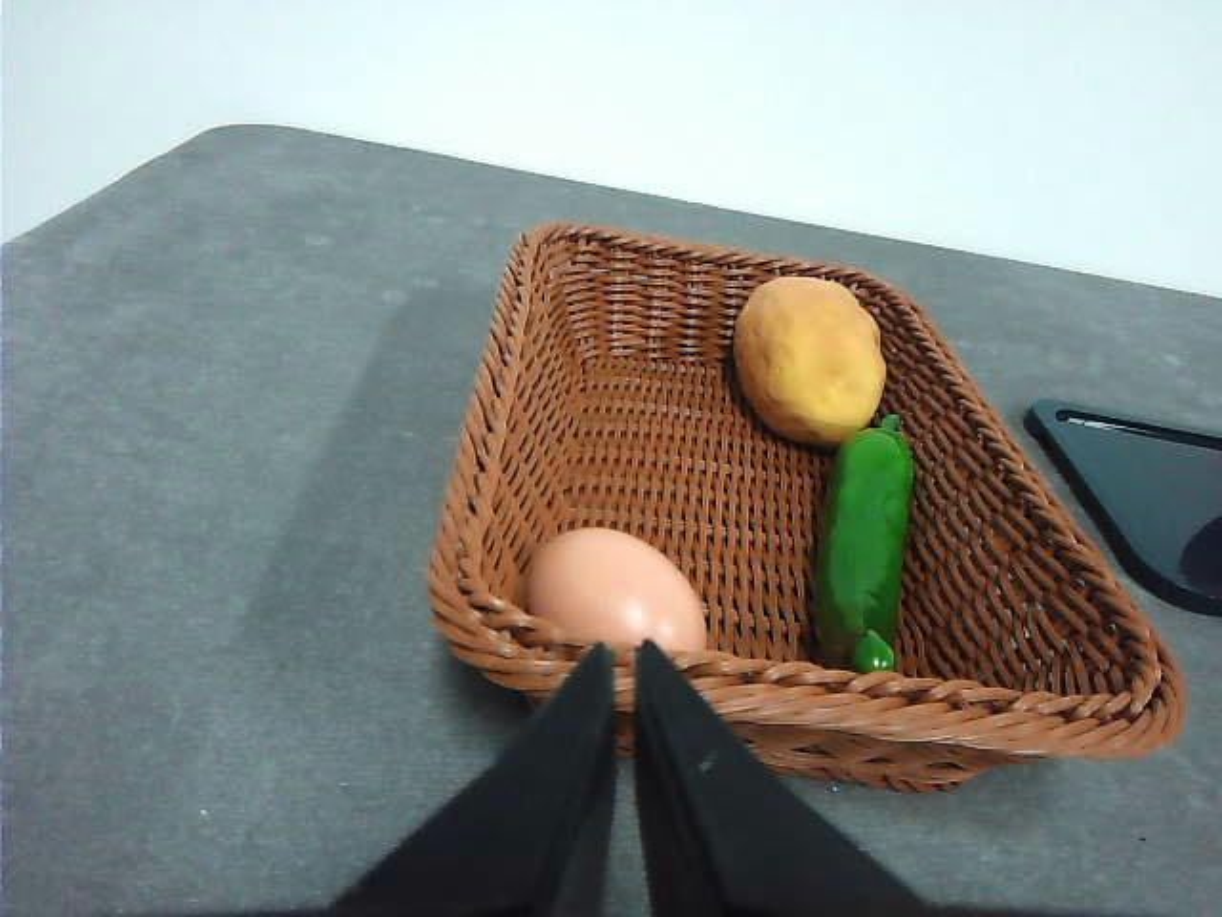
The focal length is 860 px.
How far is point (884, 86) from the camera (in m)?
0.655
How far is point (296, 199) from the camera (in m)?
0.560
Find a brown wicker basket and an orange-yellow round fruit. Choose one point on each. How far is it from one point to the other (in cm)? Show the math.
Brown wicker basket: pixel (575, 383), depth: about 40.3 cm
Orange-yellow round fruit: pixel (812, 356), depth: about 36.7 cm
Difference across the image: about 10.3 cm
Depth difference = 40.3 - 36.7 = 3.6 cm
Straight-line distance = sqrt(difference across the image^2 + depth difference^2) = sqrt(10.3^2 + 3.6^2) = 10.9 cm
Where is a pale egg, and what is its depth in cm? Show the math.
Location: (611, 591)
Opposite edges: (527, 582), (695, 594)
Span in the image = sqrt((695 - 527)^2 + (594 - 582)^2) = 168 px
True span: about 4.8 cm
Distance from the camera = focal length * true span / span in the image = 860 * 4.8 / 168 = 24.6 cm
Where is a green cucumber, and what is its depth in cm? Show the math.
Location: (863, 541)
Opposite edges: (820, 537), (906, 546)
Span in the image = sqrt((906 - 820)^2 + (546 - 537)^2) = 86 px
True span: about 2.9 cm
Distance from the camera = focal length * true span / span in the image = 860 * 2.9 / 86 = 29.0 cm
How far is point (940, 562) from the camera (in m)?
0.309
